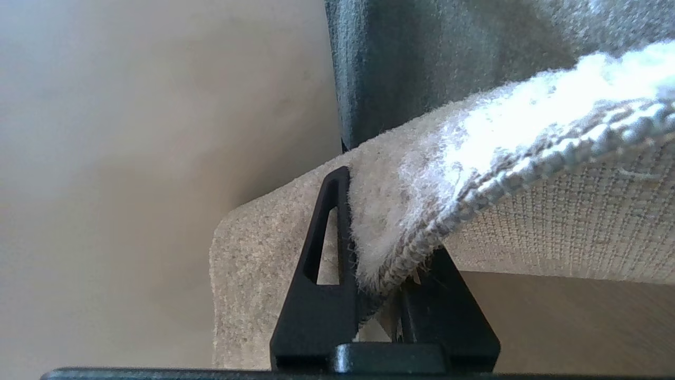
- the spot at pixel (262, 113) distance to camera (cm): 21.5
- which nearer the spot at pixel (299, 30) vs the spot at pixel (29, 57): spot at pixel (29, 57)
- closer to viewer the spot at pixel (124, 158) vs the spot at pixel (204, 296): spot at pixel (124, 158)
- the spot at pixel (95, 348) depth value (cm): 26.0
